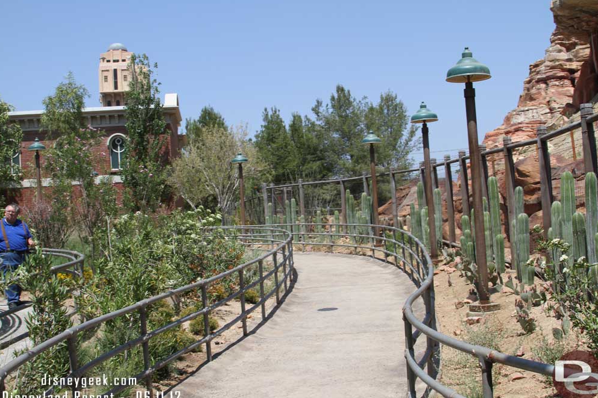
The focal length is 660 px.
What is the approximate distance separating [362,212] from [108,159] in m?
22.8

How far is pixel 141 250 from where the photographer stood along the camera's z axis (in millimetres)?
11147

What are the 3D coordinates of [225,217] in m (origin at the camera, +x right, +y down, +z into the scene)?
(-3.97, 1.01, 35.87)

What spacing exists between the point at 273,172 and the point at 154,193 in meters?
14.6

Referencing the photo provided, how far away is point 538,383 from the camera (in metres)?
6.51

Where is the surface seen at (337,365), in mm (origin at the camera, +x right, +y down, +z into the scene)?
(466, 2031, 8035)

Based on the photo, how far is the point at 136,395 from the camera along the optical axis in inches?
265

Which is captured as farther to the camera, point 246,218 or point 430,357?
point 246,218

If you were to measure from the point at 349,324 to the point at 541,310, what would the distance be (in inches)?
118

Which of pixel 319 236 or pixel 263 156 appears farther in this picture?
pixel 263 156

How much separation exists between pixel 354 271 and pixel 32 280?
37.5 ft

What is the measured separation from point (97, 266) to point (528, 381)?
23.2 feet

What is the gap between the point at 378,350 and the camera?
8688 mm

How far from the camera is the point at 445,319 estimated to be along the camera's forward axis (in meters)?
11.0

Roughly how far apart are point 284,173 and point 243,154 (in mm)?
12902

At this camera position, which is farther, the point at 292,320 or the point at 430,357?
the point at 292,320

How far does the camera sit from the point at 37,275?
6897 mm

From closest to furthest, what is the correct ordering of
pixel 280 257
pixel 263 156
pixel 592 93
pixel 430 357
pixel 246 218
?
pixel 430 357 → pixel 280 257 → pixel 592 93 → pixel 246 218 → pixel 263 156

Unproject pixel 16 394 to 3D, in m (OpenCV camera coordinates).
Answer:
(-2.25, 1.56, 5.28)

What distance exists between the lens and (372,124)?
5947 centimetres

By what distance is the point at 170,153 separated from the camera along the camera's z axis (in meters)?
42.1

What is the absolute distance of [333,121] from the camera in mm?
59803

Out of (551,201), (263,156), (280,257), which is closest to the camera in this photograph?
(551,201)
